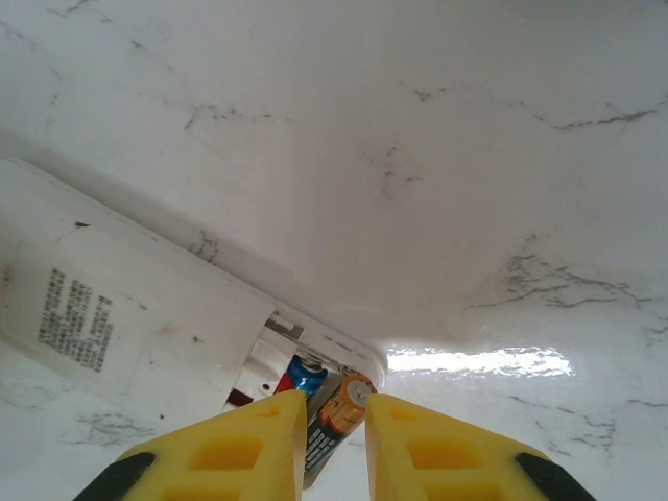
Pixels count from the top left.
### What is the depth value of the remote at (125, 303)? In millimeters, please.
~108 millimeters

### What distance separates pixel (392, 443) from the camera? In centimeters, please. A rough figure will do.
~7 centimeters

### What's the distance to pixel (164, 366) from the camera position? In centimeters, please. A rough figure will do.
~11 centimeters

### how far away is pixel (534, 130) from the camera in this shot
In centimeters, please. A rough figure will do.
~9 centimeters

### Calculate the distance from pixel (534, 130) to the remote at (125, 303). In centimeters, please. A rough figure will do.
~11 centimeters

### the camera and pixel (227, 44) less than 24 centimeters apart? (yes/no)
yes

